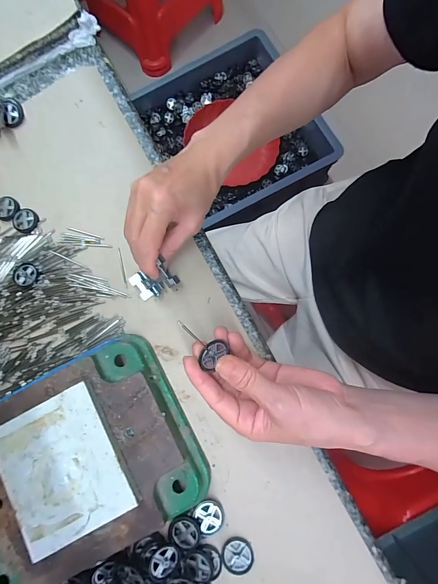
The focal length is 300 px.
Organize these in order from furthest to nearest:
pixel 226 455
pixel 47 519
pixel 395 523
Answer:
pixel 395 523 → pixel 226 455 → pixel 47 519

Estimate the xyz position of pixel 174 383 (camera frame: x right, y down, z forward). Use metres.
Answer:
(-0.044, 0.091, 0.297)

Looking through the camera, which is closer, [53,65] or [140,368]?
[140,368]

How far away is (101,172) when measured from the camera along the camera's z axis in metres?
0.341

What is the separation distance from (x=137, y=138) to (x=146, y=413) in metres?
0.295

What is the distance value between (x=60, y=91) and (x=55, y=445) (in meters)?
0.378

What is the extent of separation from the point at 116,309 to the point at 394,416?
0.265 m

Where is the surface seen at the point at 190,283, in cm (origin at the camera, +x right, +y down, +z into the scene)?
(-3.0, -0.8, 31.5)

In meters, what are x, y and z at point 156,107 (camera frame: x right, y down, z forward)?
(-0.170, -0.496, 0.823)

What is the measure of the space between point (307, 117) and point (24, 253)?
339 mm

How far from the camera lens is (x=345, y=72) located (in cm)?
32.0

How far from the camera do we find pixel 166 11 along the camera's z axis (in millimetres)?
1028

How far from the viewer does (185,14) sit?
106.6cm

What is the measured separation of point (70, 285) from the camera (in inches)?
12.34

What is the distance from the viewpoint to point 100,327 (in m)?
0.306

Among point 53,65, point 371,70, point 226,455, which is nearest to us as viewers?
point 226,455

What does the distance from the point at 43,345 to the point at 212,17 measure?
4.567 feet

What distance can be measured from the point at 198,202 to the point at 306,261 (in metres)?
0.261

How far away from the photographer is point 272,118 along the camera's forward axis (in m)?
0.303

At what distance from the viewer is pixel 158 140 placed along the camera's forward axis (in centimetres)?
80.8

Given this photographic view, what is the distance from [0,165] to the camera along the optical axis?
0.346 meters

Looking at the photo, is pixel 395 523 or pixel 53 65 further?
pixel 395 523
